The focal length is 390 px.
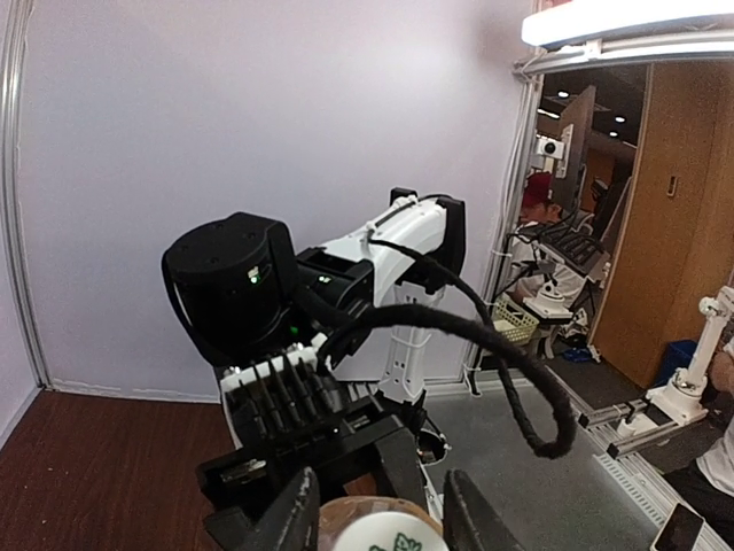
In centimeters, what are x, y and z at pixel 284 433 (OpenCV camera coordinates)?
(-2.5, 4.0, 9.9)

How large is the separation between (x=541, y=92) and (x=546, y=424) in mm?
716

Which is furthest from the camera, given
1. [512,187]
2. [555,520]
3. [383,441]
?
[512,187]

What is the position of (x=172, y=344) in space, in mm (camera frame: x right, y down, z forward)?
(-418, 117, 709)

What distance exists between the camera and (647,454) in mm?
675

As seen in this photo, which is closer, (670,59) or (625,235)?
(670,59)

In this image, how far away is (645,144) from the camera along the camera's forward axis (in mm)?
2283

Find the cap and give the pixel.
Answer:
(384,537)

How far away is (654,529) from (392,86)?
94.4 centimetres

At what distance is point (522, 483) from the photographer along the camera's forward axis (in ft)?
1.99

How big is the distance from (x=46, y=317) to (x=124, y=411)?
0.28m

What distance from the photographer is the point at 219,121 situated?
593 millimetres

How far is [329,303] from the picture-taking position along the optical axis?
0.27 meters

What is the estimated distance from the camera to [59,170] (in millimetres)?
535

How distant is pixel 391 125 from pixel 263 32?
291mm

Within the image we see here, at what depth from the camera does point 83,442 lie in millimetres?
518

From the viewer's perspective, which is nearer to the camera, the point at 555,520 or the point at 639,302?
the point at 555,520

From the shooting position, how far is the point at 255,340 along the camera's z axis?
0.659 feet
